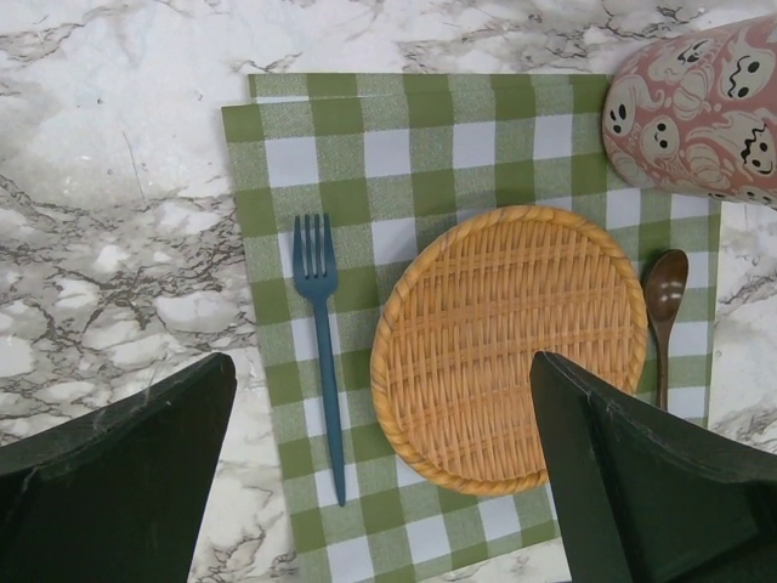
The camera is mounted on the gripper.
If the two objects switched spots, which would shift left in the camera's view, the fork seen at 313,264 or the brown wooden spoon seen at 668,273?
the brown wooden spoon
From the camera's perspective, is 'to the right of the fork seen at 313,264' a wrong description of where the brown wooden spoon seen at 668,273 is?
no
